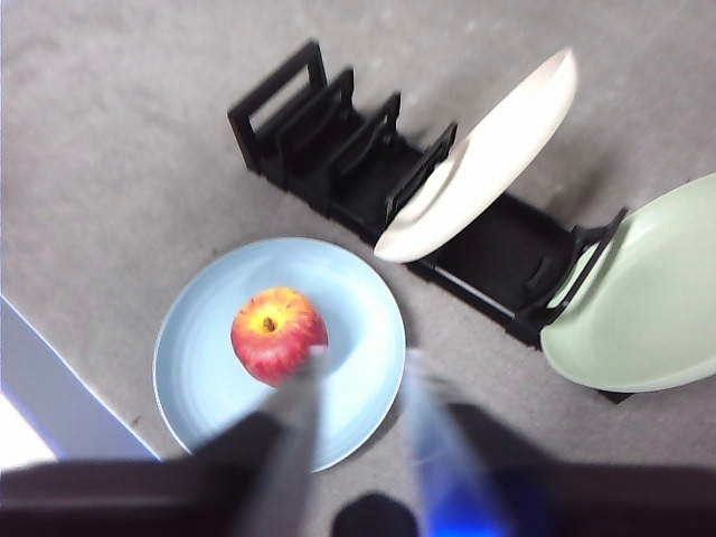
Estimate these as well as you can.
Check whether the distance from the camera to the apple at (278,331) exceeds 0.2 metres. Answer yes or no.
yes

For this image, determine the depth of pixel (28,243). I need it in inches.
19.2

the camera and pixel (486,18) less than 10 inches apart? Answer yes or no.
no

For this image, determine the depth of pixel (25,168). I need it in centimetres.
53.2

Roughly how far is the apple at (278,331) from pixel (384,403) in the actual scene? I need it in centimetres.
9.9

